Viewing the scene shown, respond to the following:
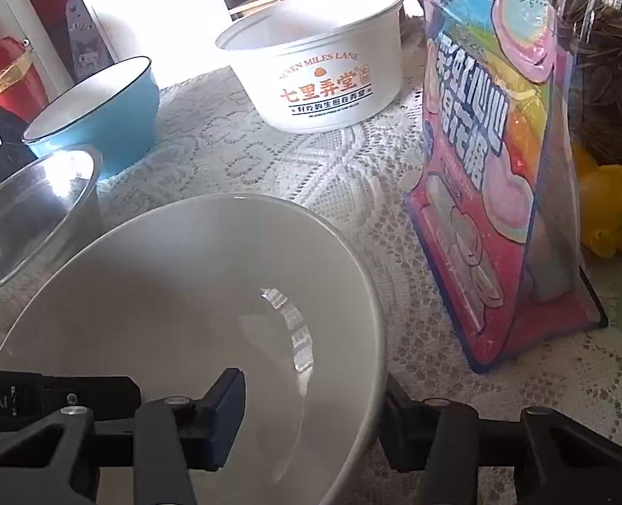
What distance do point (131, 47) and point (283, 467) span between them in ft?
5.505

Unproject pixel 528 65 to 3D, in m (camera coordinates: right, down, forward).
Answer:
(0.055, -0.048, 0.103)

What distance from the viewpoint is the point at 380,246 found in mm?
239

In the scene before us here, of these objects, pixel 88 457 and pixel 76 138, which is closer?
pixel 88 457

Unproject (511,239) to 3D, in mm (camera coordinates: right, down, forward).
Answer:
(63, -5, 138)

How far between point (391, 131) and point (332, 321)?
7.69 inches

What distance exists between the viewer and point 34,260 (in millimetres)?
234

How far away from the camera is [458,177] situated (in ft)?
0.561

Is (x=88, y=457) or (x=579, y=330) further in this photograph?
(x=579, y=330)

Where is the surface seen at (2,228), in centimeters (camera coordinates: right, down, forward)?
(-26.2, -2.3, 33.5)

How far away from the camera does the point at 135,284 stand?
0.612 ft

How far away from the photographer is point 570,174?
0.363 ft

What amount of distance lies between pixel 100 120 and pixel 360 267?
29.9 cm

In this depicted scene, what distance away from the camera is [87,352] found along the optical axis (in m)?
0.176

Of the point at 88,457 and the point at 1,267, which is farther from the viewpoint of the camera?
the point at 1,267

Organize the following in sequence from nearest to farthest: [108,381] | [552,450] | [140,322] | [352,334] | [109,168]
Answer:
[552,450]
[352,334]
[108,381]
[140,322]
[109,168]

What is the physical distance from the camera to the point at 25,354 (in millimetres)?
159

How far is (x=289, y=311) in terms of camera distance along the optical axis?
17.2 centimetres

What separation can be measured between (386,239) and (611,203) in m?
0.115

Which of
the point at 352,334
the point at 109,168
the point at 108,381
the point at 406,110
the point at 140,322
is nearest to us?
the point at 352,334

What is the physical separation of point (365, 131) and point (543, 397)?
22.3 centimetres

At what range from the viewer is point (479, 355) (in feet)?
0.572

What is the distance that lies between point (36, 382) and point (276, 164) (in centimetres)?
23.1
